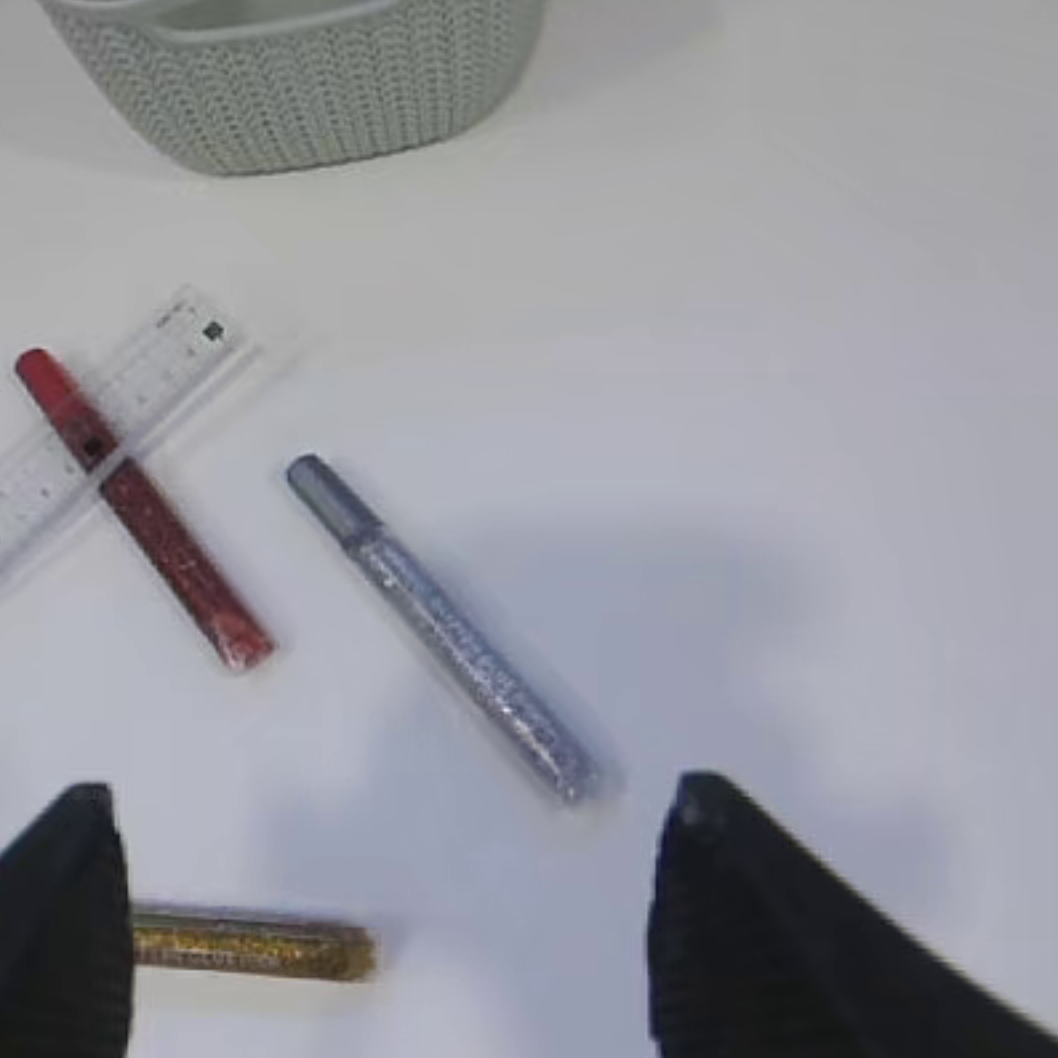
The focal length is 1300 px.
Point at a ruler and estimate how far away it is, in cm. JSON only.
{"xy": [190, 345], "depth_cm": 39.1}
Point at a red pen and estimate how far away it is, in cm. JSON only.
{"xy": [142, 510], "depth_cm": 38.2}
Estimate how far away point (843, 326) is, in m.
0.383
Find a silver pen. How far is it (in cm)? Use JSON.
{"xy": [499, 691], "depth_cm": 34.5}
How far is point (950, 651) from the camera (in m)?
0.343
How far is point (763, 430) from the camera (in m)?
0.375
